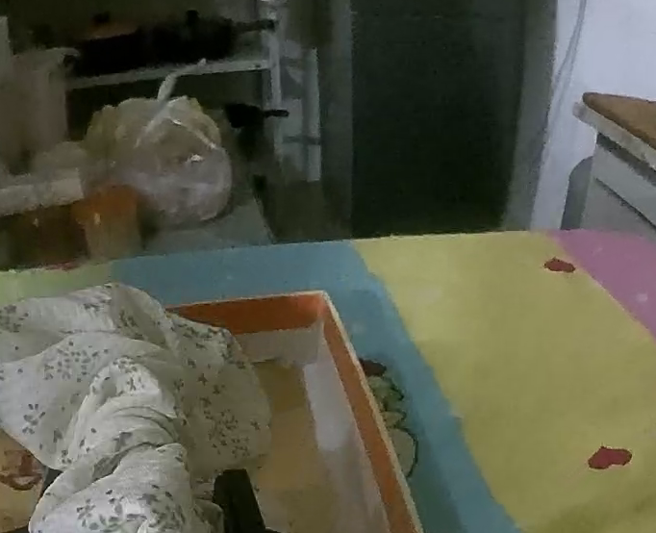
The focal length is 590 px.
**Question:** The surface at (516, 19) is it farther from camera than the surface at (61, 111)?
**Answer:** Yes.

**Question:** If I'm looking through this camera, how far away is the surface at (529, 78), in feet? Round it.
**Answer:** It's roughly 6ft from the lens.

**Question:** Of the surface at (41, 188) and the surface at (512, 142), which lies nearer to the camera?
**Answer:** It's the surface at (41, 188).

